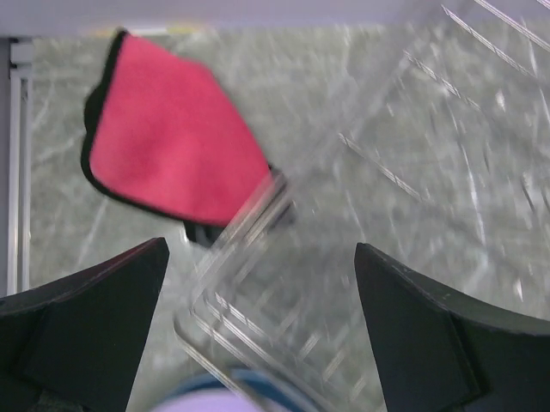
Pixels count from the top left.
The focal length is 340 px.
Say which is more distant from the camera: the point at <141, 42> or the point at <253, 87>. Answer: the point at <253, 87>
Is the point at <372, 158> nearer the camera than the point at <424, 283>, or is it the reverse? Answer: the point at <424, 283>
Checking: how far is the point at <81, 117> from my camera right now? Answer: roughly 35.5 cm
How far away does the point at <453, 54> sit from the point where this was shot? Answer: roughly 35.9 cm
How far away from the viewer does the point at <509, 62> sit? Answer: roughly 35.8 cm
